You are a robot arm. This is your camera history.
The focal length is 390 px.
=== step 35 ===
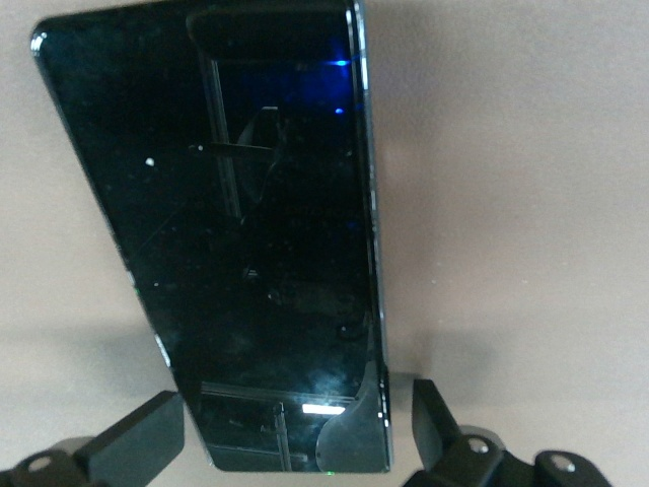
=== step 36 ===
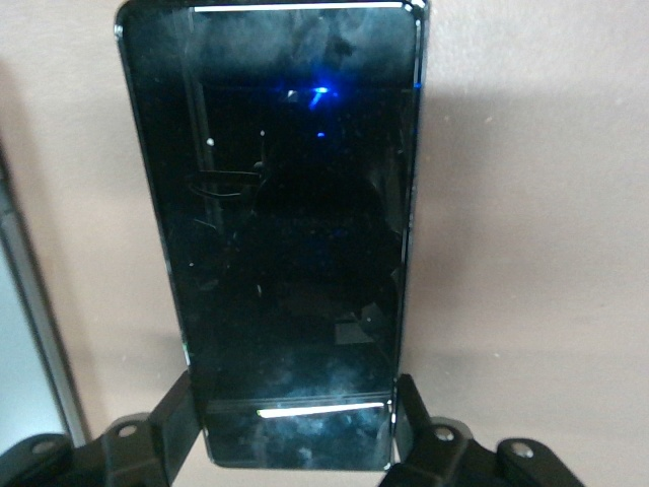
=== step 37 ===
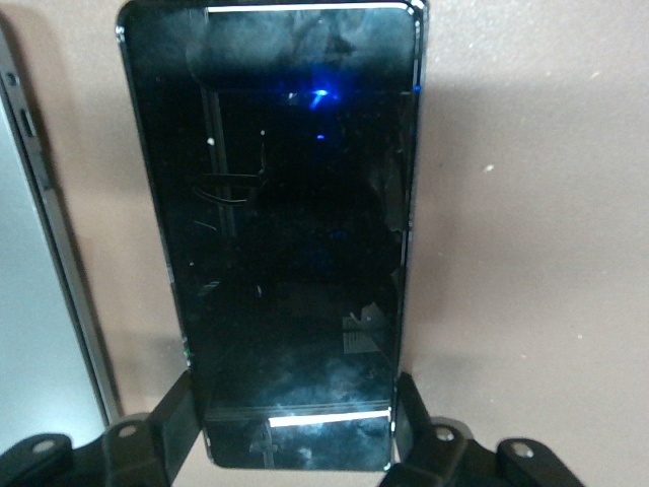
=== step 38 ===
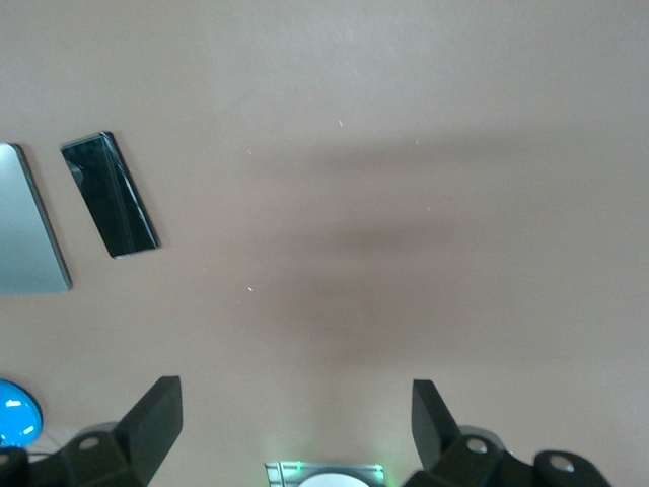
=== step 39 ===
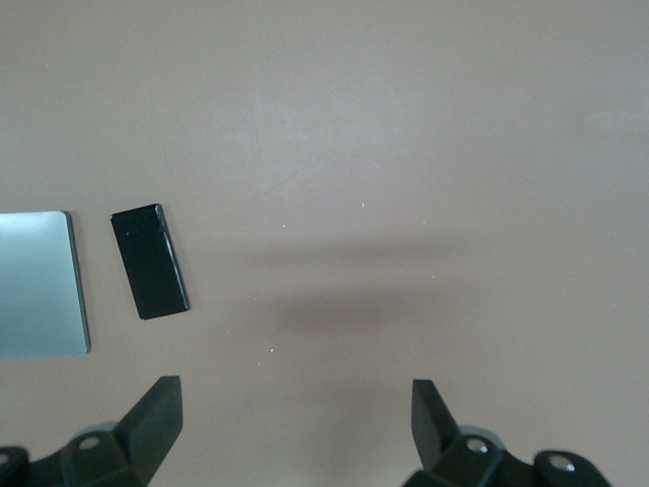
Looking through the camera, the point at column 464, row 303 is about 57.6 centimeters away.
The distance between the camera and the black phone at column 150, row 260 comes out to 55.7 centimeters.
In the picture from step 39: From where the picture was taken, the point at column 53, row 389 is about 59.5 centimeters away.
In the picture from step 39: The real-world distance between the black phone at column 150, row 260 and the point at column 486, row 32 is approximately 55.6 centimeters.
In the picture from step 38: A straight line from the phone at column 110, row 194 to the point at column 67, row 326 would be 24.9 centimeters long.
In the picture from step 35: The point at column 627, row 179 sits 10.7 centimeters from the camera.
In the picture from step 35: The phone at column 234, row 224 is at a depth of 9.8 centimeters.
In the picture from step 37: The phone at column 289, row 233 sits 10.5 centimeters from the camera.
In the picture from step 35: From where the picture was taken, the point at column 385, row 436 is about 13.8 centimeters away.
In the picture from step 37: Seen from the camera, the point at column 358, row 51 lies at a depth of 8.7 centimeters.
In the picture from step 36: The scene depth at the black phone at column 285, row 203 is 9.8 centimeters.
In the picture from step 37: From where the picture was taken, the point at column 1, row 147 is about 12.5 centimeters away.
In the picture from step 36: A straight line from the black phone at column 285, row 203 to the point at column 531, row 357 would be 11.1 centimeters long.
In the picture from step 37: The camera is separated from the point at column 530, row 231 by 12.4 centimeters.
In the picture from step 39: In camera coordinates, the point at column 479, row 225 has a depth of 55.8 centimeters.
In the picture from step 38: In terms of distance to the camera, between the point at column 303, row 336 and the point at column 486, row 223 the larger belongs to the point at column 303, row 336.
